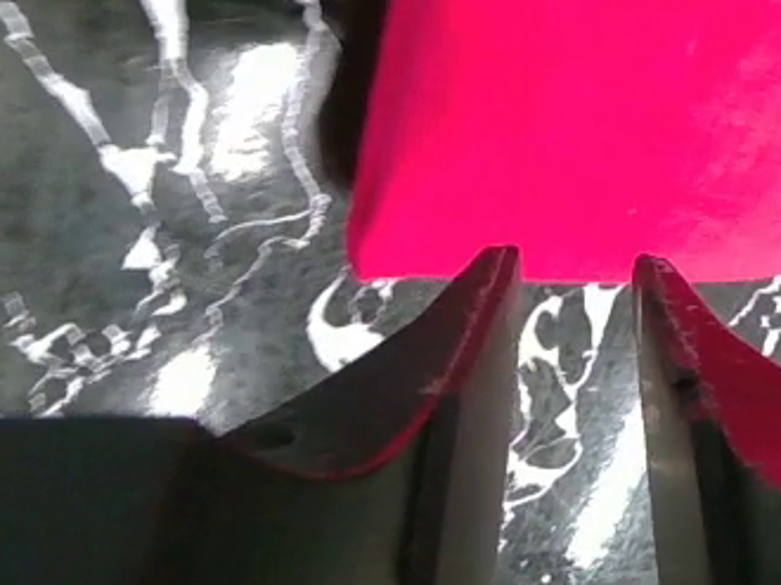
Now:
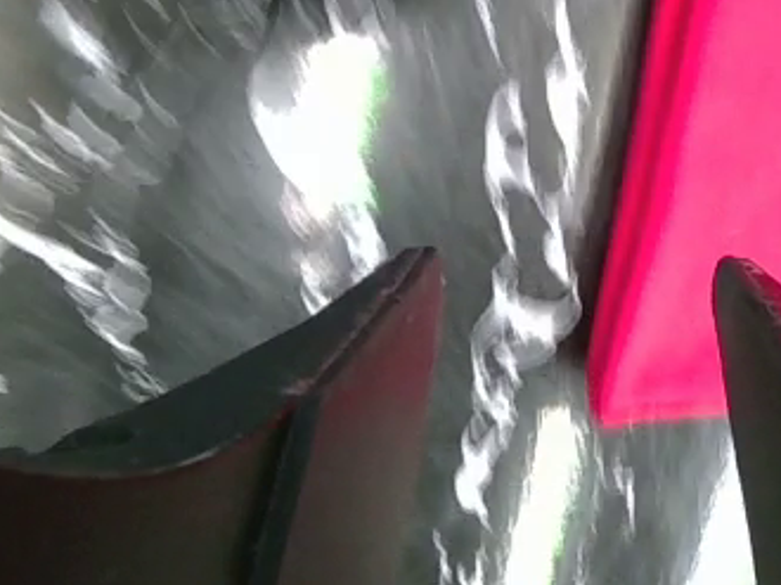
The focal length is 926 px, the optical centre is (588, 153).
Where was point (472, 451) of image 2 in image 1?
hidden
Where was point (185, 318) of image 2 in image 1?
hidden
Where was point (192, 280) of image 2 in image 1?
hidden
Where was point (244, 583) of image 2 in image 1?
on the gripper
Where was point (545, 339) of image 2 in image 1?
[543, 486]
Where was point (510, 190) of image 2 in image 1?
[534, 366]
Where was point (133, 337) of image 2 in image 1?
hidden
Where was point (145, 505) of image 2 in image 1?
on the gripper
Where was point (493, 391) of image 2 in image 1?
hidden
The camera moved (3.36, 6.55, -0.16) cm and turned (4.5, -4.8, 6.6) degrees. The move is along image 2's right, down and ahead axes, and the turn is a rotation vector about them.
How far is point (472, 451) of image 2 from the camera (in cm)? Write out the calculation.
In image 1: hidden, so can't triangulate
Depth ~ 26.9 cm
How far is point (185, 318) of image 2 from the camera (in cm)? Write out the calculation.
In image 1: hidden, so can't triangulate
Depth ~ 21.7 cm
